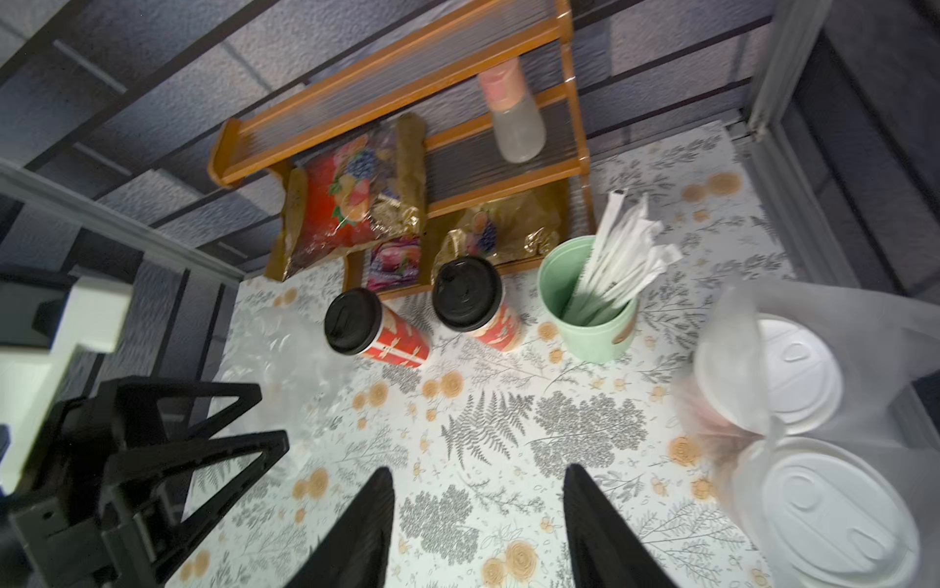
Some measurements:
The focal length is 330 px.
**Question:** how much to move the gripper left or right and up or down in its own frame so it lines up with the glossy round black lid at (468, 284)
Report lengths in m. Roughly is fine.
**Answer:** 0.01 m to the left and 0.07 m down

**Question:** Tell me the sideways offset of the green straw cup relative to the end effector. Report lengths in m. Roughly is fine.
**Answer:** 0.14 m to the right

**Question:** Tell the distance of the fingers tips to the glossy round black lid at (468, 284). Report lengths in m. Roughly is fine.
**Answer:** 0.29 m

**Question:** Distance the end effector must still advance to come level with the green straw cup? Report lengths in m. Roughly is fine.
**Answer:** 0.26 m

